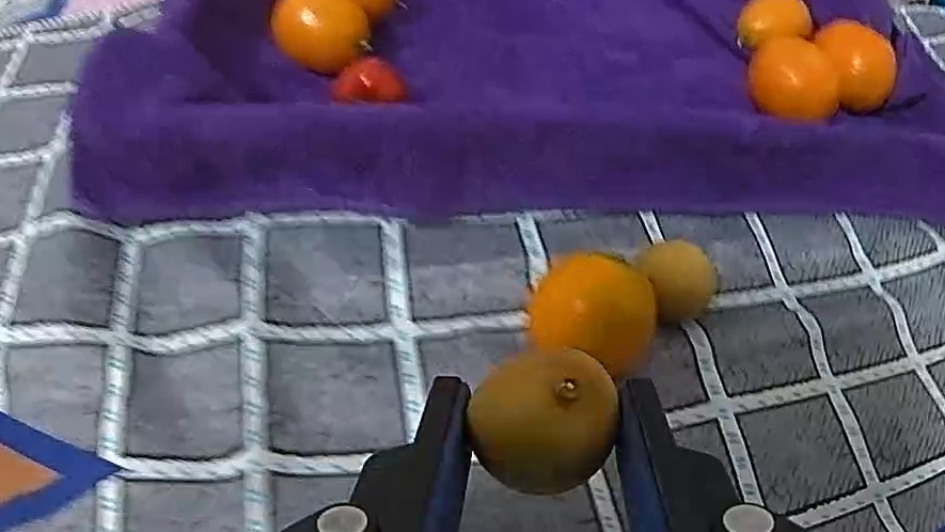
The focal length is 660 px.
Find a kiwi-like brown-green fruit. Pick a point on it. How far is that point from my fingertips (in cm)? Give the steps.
Where the fingertips would meet: pixel (540, 402), depth: about 13.1 cm
Kiwi-like brown-green fruit: pixel (542, 417), depth: about 10.0 cm
Ahead = object depth - fingertip depth = 10.0 - 13.1 = -3.1 cm
Right of the fingertips: about 0.1 cm
Down from the fingertips: about -0.6 cm
Total distance = sqrt(ahead^2 + right^2 + down^2) = sqrt((-3.1)^2 + 0.1^2 + (-0.6)^2) = 3.2 cm
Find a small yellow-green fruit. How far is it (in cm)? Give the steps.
Position in the image: (679, 272)
Edges: (662, 241), (698, 314)
Size in pixels = sqrt((698 - 662)^2 + (314 - 241)^2) = 81 px
True size: about 2.4 cm
Distance = focal length * true size / size in pixels = 660 * 2.4 / 81 = 19.6 cm
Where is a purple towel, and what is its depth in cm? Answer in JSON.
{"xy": [561, 41], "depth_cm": 27.1}
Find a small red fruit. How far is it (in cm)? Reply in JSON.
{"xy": [371, 79], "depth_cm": 20.4}
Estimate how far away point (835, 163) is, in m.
0.223
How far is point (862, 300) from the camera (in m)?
0.214
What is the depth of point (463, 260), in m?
0.196
